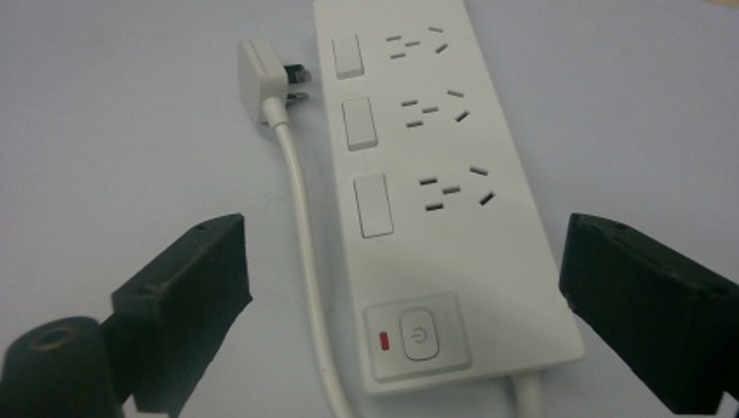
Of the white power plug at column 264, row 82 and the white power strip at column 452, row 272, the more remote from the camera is the white power plug.
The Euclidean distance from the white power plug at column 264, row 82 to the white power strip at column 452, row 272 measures 13.1cm.
